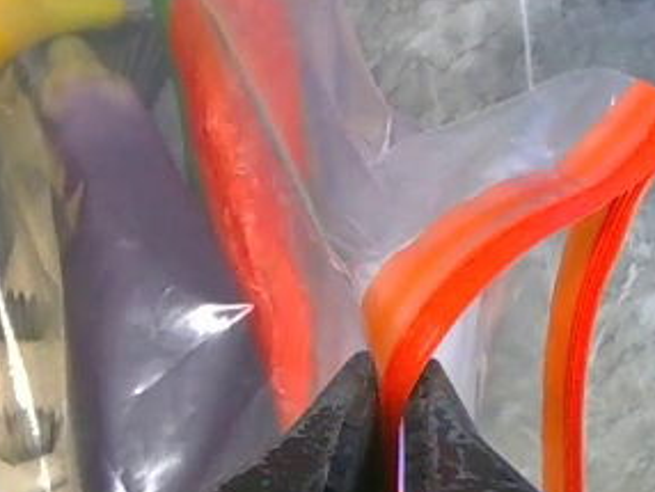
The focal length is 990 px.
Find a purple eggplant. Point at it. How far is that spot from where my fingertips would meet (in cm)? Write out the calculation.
Where the fingertips would meet: at (394, 374), depth ~ 14.9 cm
Purple eggplant: at (163, 360), depth ~ 29.9 cm
Ahead = object depth - fingertip depth = 29.9 - 14.9 = 15.0 cm
Right of the fingertips ~ -7.6 cm
Down from the fingertips ~ 1.4 cm
Straight-line distance = sqrt(ahead**2 + right**2 + down**2) = sqrt(15.0**2 + (-7.6)**2 + 1.4**2) = 16.9 cm
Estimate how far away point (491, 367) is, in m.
0.37
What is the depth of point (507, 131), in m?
0.38
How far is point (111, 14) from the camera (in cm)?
32.7
